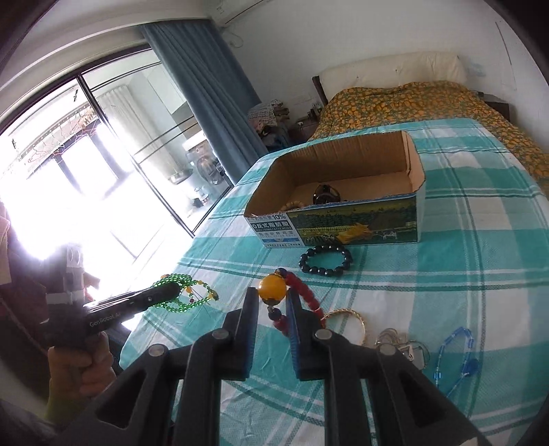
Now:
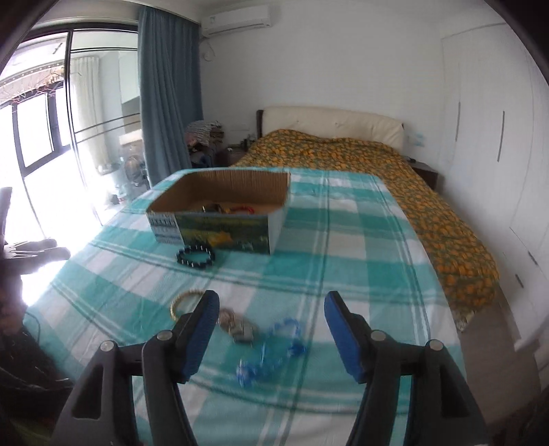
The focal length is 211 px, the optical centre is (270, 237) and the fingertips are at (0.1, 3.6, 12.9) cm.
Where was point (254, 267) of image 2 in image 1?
[404, 262]
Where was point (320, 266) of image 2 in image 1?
[475, 248]
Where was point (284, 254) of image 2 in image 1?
[433, 238]
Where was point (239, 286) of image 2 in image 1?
[394, 293]
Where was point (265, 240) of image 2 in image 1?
[412, 224]
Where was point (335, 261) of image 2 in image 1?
[487, 239]
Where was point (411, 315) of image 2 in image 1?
out of view
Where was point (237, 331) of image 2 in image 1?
[405, 356]
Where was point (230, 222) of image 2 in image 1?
[367, 209]
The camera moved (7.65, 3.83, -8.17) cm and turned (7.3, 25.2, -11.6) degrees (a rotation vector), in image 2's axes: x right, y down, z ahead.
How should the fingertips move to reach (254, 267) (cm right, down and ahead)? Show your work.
Match in image 1: (404, 262)
Lens distortion: too large to triangulate
Depth ≈ 36.3 cm
Right of the camera = (x − centre x) × depth ÷ focal length = (254 − 270) × 36.3 ÷ 211 = -2.8 cm
Down from the camera = (y − centre y) × depth ÷ focal length = (267 − 237) × 36.3 ÷ 211 = 5.2 cm
Offset = (right, down, depth) − fingertips = (-2.8, 5.2, 36.3) − (0.1, 3.6, 12.9) = (-2.9, 1.6, 23.4) cm
Between the fingers? no
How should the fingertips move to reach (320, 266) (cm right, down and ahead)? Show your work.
Match in image 1: (475, 248)
Lens distortion: too large to triangulate
Depth ≈ 35.5 cm
Right of the camera ≈ 8.6 cm
Down from the camera ≈ 5.1 cm
Offset = (right, down, depth) − fingertips = (8.6, 5.1, 35.5) − (0.1, 3.6, 12.9) = (8.5, 1.5, 22.6) cm
Between the fingers? no
